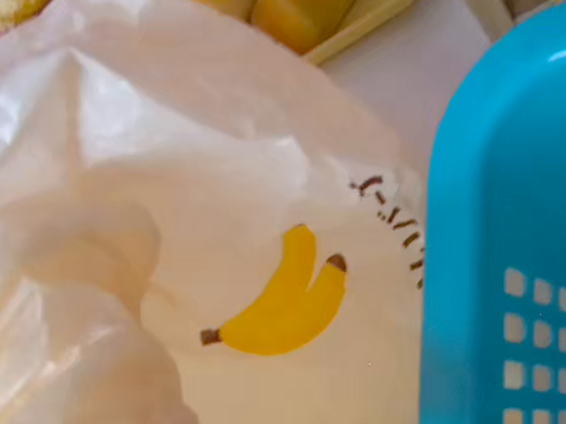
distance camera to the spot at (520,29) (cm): 13
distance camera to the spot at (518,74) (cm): 13
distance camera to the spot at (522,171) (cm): 13
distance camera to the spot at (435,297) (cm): 12
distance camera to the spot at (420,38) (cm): 28
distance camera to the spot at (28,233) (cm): 11
